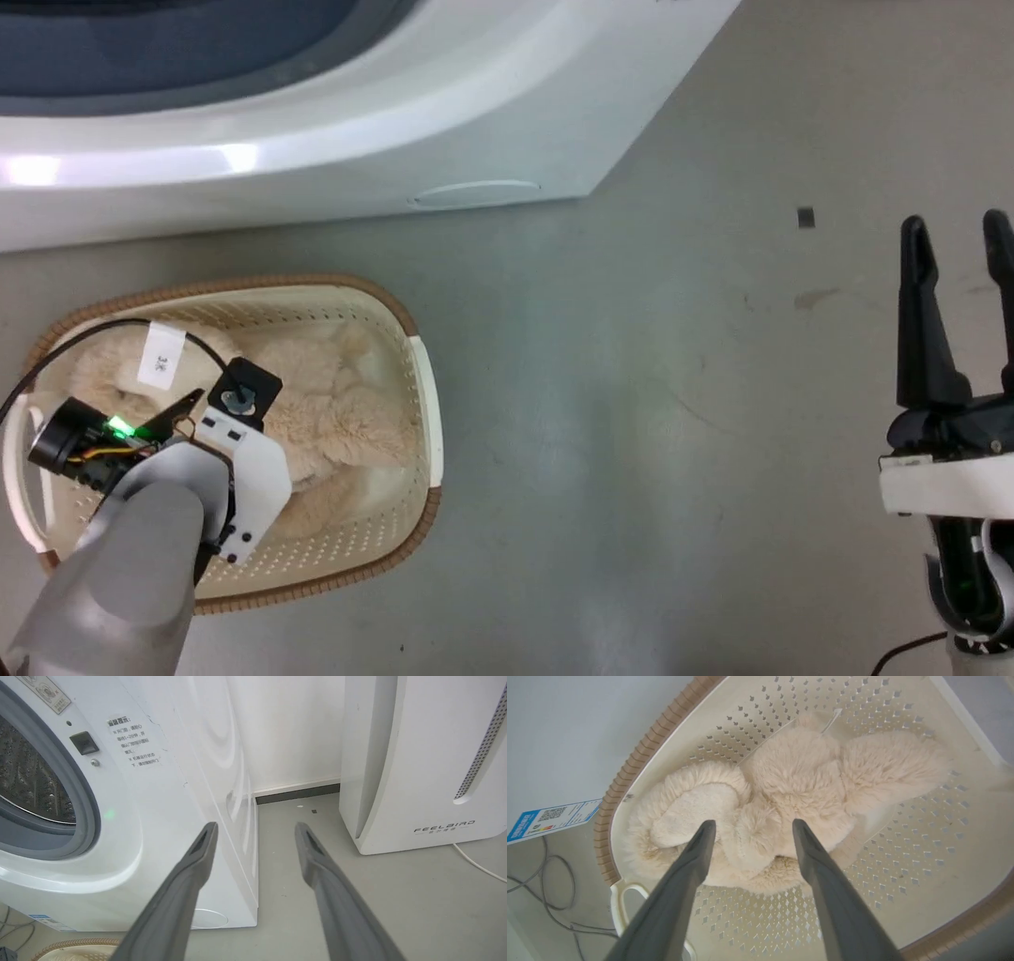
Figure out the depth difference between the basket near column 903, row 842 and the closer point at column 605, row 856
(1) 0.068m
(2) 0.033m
2
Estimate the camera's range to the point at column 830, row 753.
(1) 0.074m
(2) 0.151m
2
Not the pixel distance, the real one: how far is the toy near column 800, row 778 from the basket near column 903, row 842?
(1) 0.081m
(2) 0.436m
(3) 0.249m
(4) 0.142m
4
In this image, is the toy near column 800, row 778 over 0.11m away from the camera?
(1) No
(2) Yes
2
